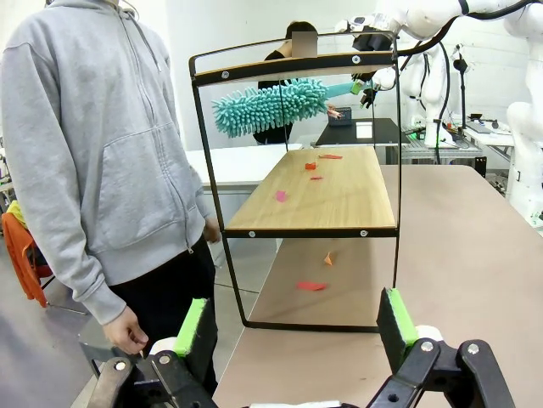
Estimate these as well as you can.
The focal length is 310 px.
- depth reading for the spot at (105, 146): 47.1 centimetres
- depth to the spot at (73, 264): 41.2 centimetres
- the spot at (484, 110) camera depth: 278.3 centimetres
- range to the spot at (430, 131): 177.5 centimetres
